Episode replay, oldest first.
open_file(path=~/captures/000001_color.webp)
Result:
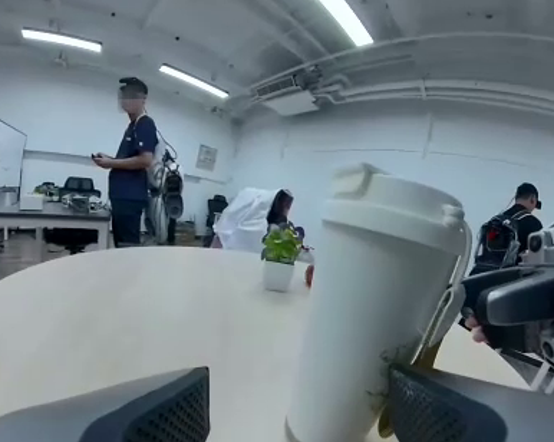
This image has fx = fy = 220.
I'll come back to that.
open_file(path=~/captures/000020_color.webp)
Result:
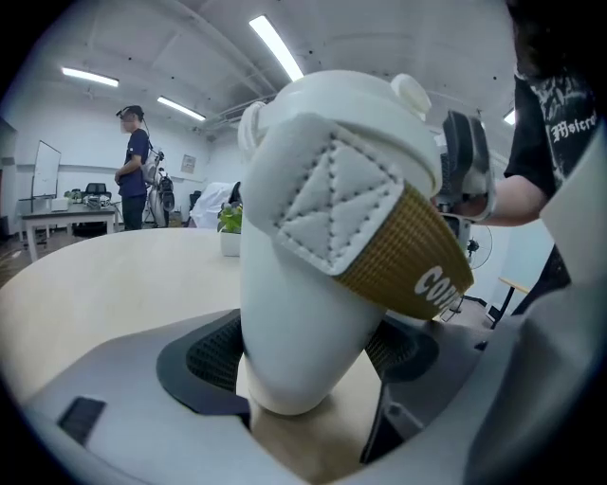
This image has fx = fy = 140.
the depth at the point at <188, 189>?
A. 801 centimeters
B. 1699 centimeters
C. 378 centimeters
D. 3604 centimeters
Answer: C
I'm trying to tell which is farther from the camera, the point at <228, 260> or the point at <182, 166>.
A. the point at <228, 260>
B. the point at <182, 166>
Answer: B
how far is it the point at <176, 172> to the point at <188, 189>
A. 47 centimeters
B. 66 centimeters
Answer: B
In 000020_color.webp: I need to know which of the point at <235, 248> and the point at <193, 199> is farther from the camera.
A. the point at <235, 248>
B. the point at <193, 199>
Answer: B
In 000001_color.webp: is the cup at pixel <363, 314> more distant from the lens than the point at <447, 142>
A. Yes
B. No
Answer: B
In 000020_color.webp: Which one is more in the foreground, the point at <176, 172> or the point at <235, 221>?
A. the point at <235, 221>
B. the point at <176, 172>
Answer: A
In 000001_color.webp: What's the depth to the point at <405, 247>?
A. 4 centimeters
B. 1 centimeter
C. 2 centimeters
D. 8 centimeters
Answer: D
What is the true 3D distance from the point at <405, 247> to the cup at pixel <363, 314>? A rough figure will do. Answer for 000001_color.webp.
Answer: 4 centimeters.
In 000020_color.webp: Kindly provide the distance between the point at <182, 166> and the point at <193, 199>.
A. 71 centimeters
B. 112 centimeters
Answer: B
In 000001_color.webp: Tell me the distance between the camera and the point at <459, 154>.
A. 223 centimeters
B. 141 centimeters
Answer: A
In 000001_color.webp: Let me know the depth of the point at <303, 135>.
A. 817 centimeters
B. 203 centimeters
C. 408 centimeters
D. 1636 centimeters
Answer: C
